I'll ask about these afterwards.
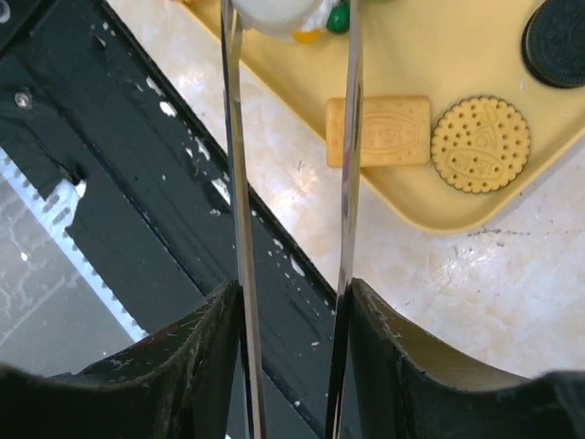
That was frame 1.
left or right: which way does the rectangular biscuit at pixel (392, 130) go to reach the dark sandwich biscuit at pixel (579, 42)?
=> Right
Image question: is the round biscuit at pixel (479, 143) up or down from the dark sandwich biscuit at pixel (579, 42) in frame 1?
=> Down
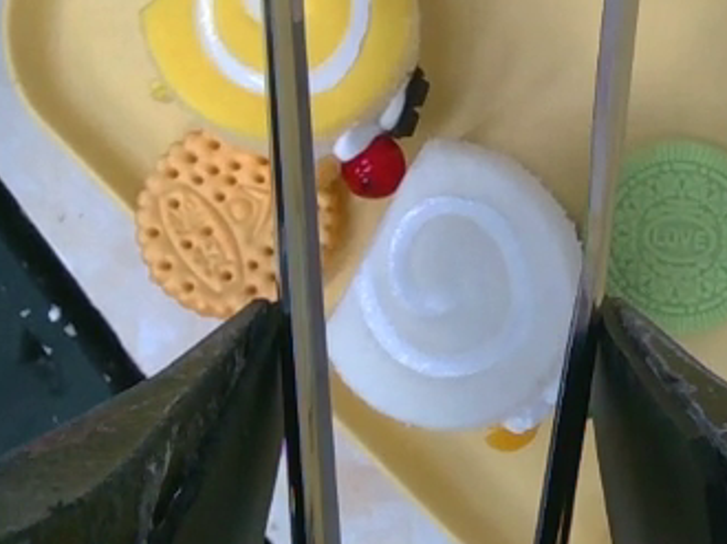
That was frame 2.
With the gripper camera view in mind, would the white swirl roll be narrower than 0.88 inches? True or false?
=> False
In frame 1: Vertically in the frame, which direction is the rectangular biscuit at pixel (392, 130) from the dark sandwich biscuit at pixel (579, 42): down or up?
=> Down
